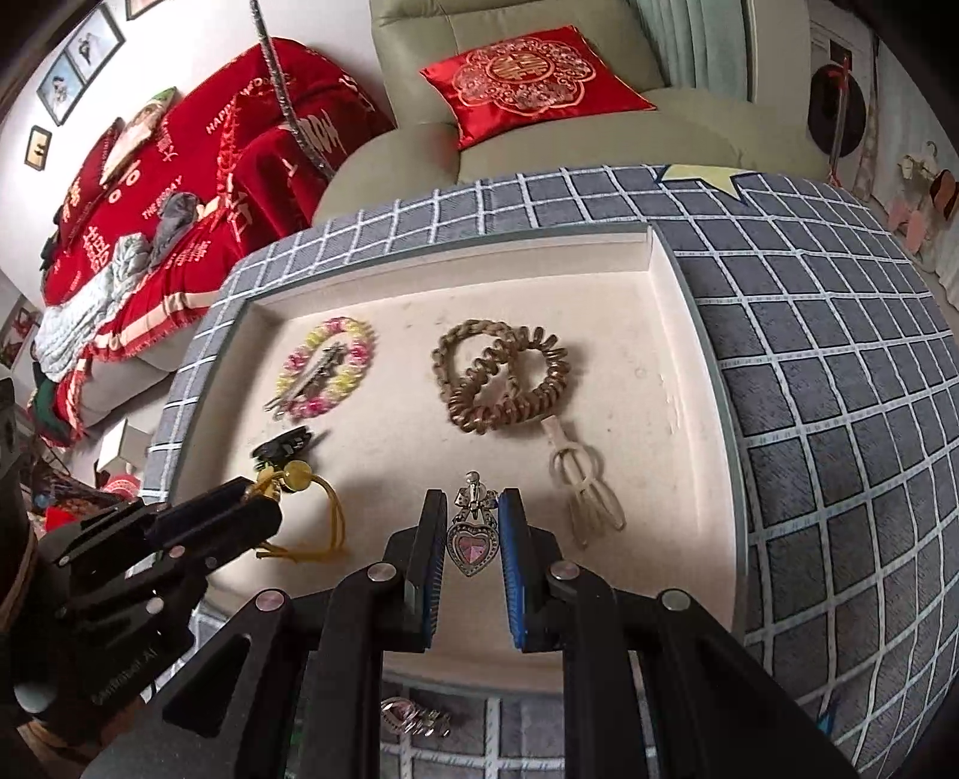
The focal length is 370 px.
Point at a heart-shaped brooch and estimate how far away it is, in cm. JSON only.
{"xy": [471, 539], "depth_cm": 12.5}
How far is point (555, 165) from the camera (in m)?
0.457
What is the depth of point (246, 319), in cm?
24.1
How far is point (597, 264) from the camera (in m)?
0.192
